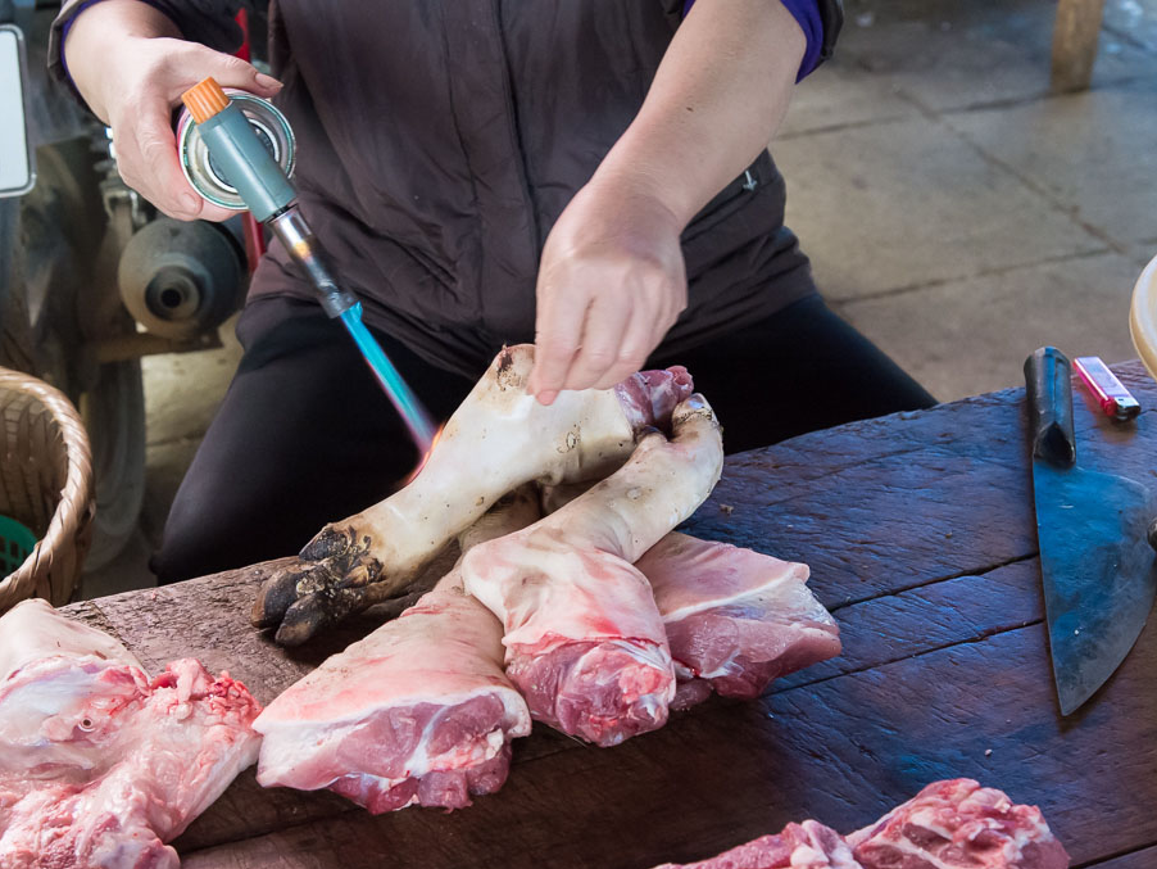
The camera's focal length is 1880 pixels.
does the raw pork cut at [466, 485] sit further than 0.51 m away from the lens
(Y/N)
Y.
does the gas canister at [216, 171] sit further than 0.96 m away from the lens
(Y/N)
Y.
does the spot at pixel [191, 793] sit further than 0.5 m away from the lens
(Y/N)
Y.
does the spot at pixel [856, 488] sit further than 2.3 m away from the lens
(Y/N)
N.
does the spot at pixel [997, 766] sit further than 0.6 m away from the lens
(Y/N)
Y.
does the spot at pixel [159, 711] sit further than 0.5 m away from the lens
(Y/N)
Y.
